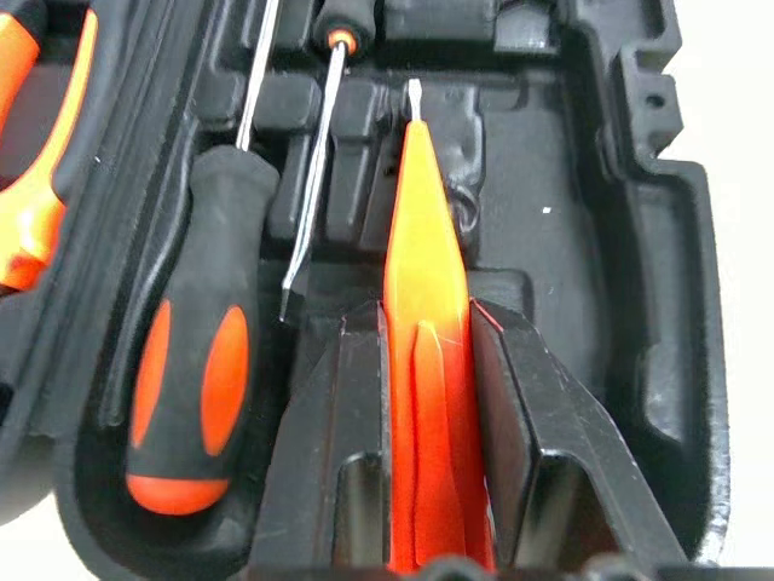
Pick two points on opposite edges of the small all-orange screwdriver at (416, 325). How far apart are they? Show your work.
True size ~ 1.5 cm
Endpoints: (386, 326), (469, 324)
Size in the image = sqrt((469 - 386)**2 + (326 - 324)**2) = 83 px
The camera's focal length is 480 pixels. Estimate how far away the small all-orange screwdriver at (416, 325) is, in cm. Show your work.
Distance from the camera = focal length * true size / size in the image = 480 * 1.5 / 83 = 8.7 cm
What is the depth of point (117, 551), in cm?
9.1
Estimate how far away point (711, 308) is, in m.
0.103
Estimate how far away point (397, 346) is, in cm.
8.4
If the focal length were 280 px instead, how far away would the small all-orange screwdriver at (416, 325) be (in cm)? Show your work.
Distance from the camera = focal length * true size / size in the image = 280 * 1.5 / 83 = 5.1 cm
